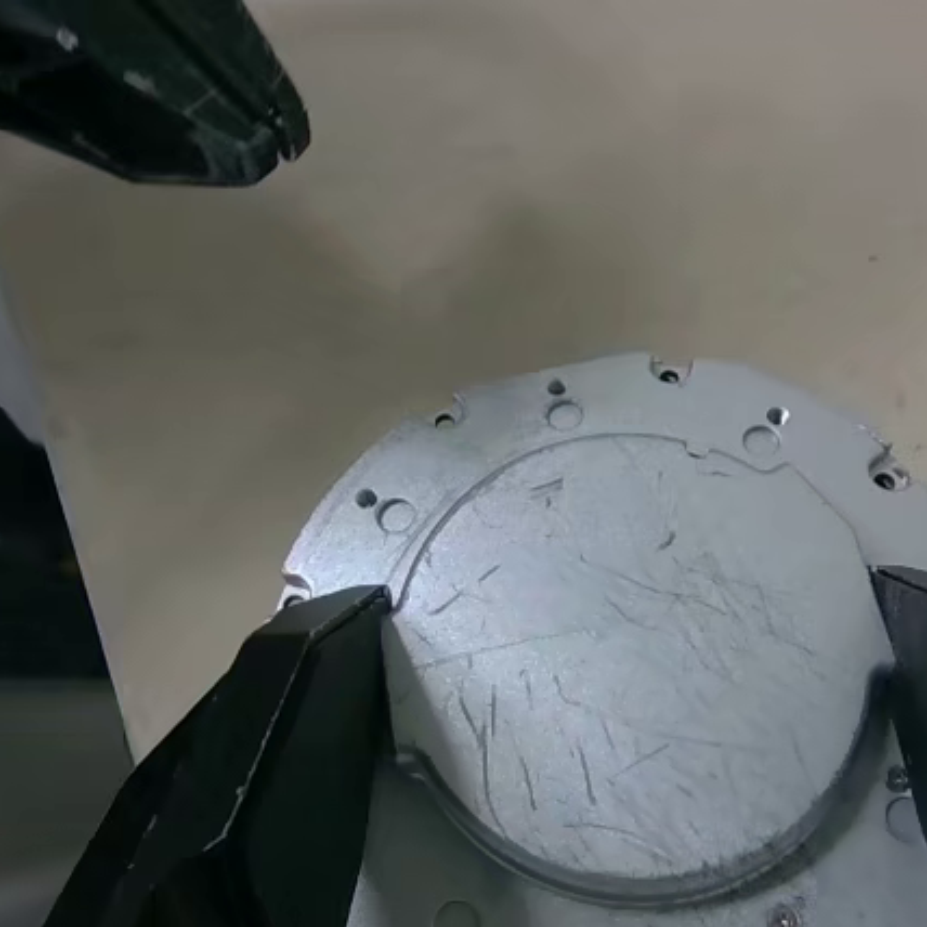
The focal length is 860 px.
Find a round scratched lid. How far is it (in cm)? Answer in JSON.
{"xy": [622, 549], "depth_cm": 9.8}
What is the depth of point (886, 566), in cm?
9.9
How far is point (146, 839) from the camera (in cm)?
6.1
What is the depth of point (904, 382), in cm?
14.5
